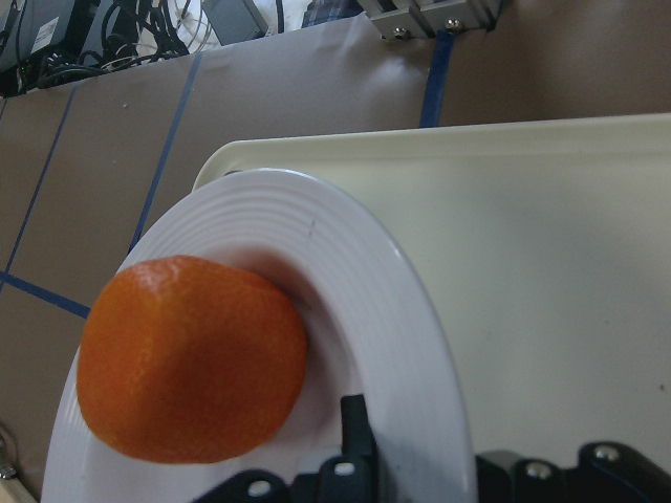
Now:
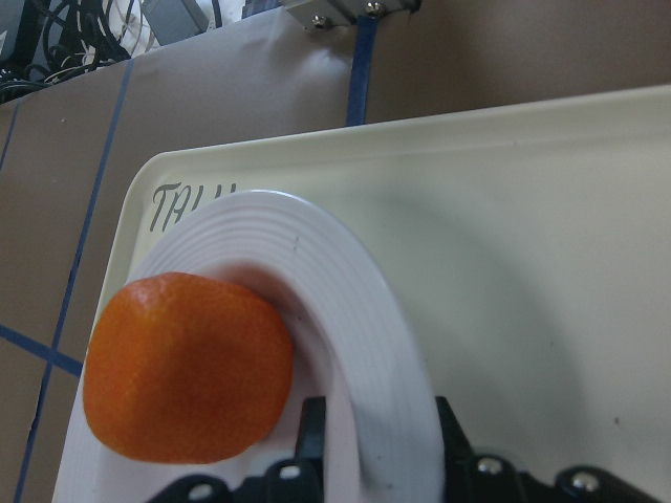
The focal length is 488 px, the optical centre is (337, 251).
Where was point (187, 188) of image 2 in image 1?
hidden
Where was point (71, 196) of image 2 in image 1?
[132, 176]
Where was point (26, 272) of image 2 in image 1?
[81, 245]
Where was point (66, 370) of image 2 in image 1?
hidden
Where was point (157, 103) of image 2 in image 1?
[226, 95]
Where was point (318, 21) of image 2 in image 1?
[398, 32]
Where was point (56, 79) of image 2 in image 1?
[111, 66]
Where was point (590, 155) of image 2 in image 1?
[649, 165]
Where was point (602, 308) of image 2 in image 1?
[654, 293]
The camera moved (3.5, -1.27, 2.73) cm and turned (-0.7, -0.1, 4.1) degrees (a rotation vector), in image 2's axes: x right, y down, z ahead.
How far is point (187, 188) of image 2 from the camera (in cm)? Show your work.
In image 1: hidden, so can't triangulate
Depth by eye ≈ 29.7 cm
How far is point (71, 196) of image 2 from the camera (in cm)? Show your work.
In image 1: (132, 176)
Lens distortion: small
With the camera's turn undone = (132, 176) rotated by (0.7, 0.1, -4.1) degrees = (128, 185)
Parallax in x = 128 − 71 = 57 px
Pixels from centre = 128 − 337 = -209 px
Depth = (focal length × move right − pixels from centre × move ahead) / parallax = (488 × 3.5 − (-209) × 2.73) / 57 = (1708 − (-570.57)) / 57 = 2278.57 / 57 = 40.0 cm
